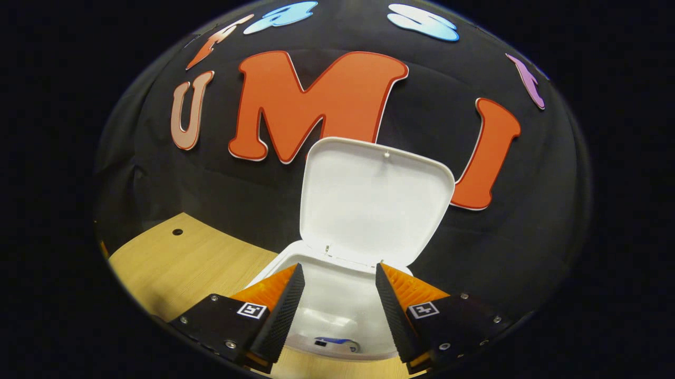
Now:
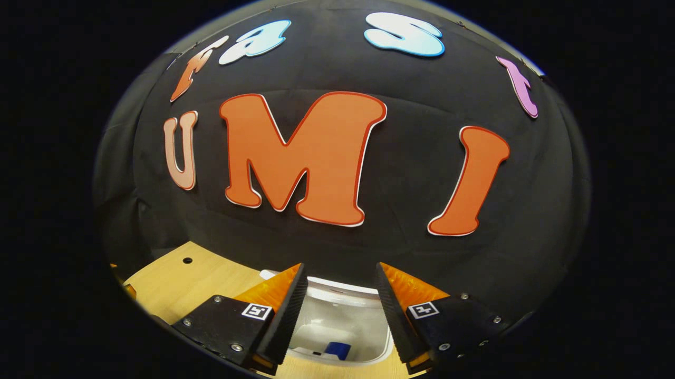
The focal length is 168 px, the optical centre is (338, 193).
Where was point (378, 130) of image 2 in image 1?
[399, 86]
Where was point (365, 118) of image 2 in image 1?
[388, 73]
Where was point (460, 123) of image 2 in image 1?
[475, 94]
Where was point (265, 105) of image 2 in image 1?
[288, 59]
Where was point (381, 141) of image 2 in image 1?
[401, 97]
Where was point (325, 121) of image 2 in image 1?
[347, 74]
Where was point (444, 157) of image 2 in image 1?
[461, 121]
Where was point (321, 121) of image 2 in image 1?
[343, 73]
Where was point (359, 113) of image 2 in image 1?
[382, 69]
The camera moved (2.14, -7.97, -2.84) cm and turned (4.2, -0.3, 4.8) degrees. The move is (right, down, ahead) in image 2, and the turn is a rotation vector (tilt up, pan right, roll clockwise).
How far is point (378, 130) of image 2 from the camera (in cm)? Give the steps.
In image 1: (399, 86)
Lens distortion: too large to triangulate
Depth ≈ 26.7 cm
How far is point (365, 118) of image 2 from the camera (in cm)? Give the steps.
In image 1: (388, 73)
Lens distortion: too large to triangulate
Depth ≈ 25.8 cm
